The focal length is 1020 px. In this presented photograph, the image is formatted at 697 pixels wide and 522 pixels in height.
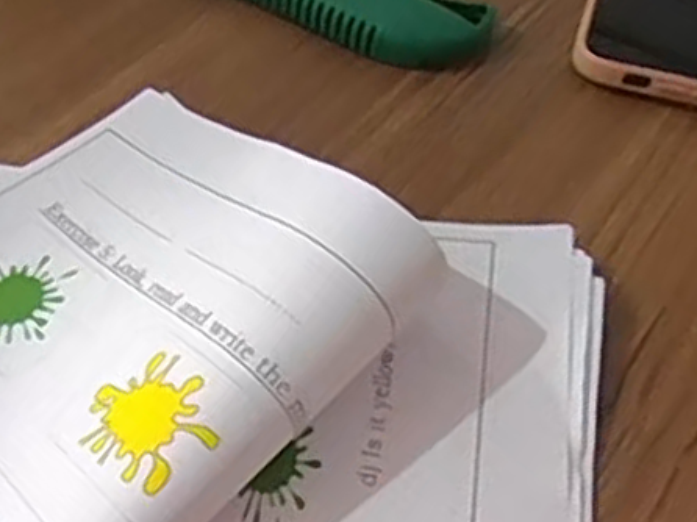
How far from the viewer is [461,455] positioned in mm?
279

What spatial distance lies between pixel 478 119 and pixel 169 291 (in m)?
0.14

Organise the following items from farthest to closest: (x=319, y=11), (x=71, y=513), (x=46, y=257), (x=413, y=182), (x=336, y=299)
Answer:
1. (x=319, y=11)
2. (x=413, y=182)
3. (x=46, y=257)
4. (x=336, y=299)
5. (x=71, y=513)

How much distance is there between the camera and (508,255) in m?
0.31

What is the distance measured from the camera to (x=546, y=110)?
1.233ft

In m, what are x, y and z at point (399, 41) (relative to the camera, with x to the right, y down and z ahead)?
(0.019, -0.084, 0.385)

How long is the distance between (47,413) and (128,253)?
0.06 meters

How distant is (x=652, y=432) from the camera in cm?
28.9

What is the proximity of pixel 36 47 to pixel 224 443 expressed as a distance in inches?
8.72

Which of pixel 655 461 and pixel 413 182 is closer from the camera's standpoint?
pixel 655 461

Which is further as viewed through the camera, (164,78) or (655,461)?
(164,78)

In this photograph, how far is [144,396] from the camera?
0.830 ft

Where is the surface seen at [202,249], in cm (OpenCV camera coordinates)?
(-4.2, -0.3, 28.7)

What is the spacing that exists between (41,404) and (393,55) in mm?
194

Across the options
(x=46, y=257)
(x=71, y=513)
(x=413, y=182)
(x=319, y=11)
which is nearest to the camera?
(x=71, y=513)

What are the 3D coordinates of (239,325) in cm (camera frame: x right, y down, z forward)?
(-2.8, 1.7, 26.0)

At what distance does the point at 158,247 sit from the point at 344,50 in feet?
0.44

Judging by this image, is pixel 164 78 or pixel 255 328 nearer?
pixel 255 328

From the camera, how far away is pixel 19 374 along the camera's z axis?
27.6 centimetres

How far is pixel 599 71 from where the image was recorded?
0.38 meters

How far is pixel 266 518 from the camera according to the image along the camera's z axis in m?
0.26

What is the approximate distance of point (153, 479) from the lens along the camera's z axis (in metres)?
0.24

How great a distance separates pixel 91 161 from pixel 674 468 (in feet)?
0.66
